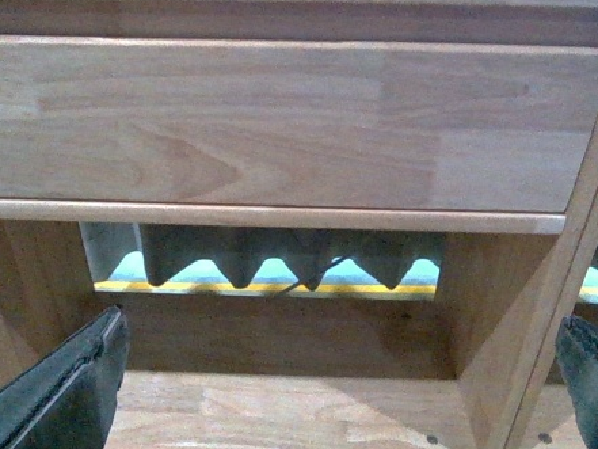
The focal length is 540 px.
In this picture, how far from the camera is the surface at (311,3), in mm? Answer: 366
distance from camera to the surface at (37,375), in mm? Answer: 79
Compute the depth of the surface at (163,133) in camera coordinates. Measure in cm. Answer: 41.9
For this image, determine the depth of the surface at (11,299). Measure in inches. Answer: 24.8
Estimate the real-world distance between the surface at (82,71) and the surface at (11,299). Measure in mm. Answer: 357
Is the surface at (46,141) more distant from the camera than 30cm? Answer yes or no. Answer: yes
